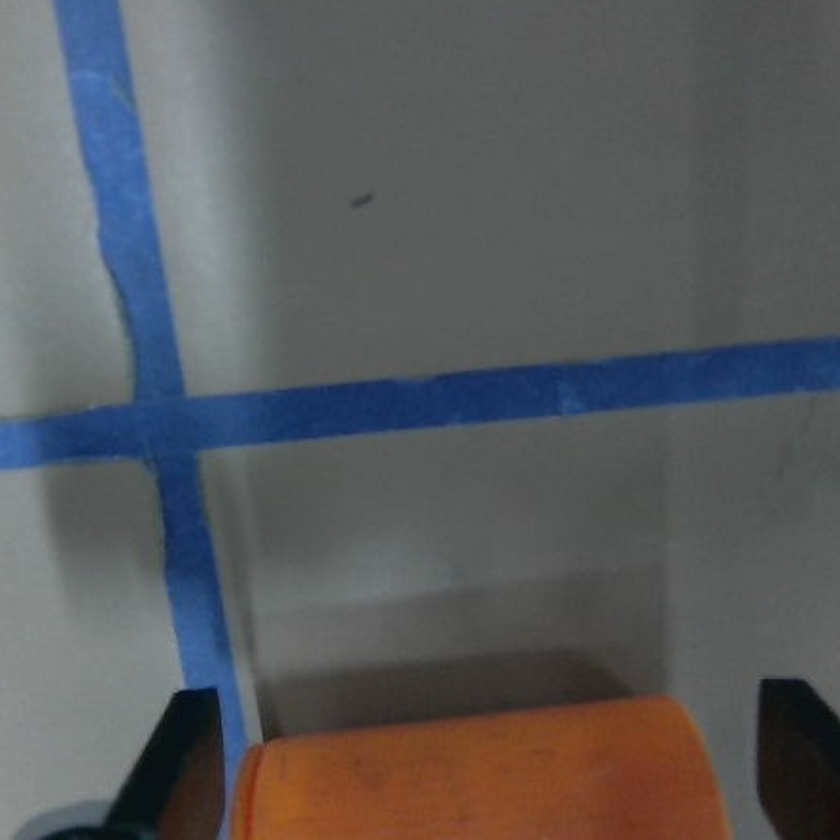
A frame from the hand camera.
Prompt: left or right of the jaws: the orange cylinder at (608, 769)
Response: My answer: right.

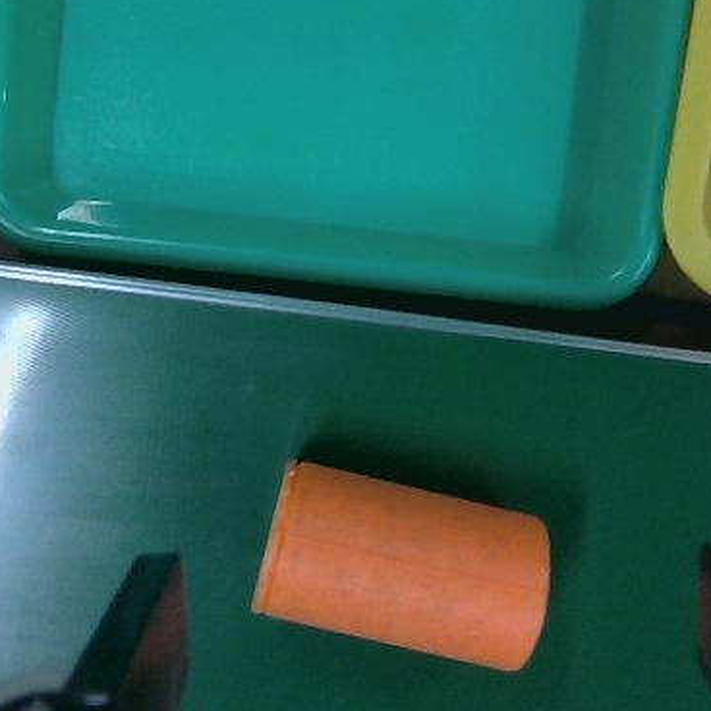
Prompt: left or right of the jaws: the orange cylinder
Response: My answer: left.

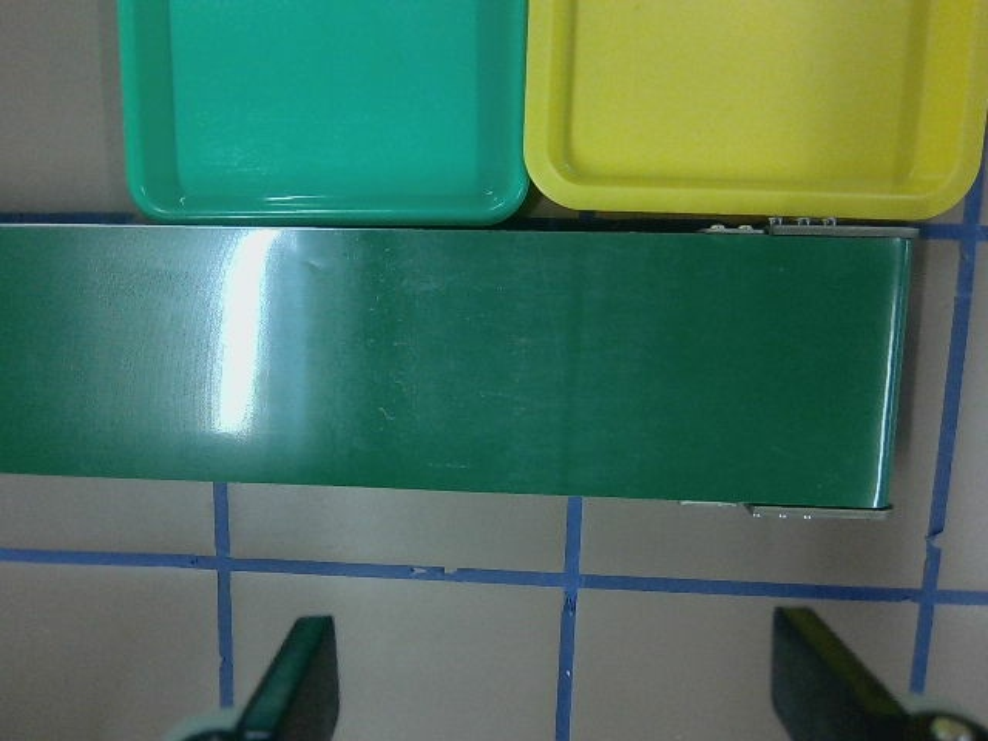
Prompt: left or right of the jaws: the yellow tray at (673, 107)
Response: My answer: right.

